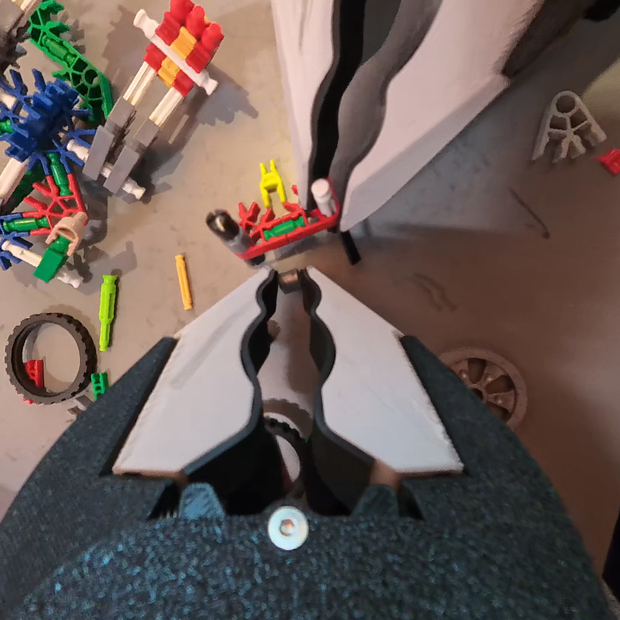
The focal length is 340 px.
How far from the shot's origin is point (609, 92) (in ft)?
0.45

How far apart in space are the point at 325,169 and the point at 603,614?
0.12m

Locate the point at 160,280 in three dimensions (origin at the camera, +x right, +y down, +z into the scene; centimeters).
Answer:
(-7.2, -1.5, 16.2)

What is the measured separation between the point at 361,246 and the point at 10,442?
0.21 meters

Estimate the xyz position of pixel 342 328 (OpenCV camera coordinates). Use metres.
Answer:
(0.009, 0.005, 0.100)

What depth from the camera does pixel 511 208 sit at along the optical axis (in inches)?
5.60

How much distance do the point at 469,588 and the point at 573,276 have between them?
13.5 centimetres

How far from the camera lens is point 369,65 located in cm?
14.5

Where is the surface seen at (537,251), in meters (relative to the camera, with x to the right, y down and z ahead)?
(0.090, -0.024, 0.142)

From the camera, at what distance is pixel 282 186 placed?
14.7cm

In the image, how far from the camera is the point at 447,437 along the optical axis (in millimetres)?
70

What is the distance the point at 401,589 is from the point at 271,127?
16.1 centimetres

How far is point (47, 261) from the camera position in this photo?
13.6 centimetres

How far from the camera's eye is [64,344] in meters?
0.17

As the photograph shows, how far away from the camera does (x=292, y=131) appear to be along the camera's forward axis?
112 millimetres

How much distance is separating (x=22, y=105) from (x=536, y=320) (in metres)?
0.22

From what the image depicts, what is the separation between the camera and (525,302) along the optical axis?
0.14 metres

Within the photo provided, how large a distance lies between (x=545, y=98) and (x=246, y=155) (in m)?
0.12
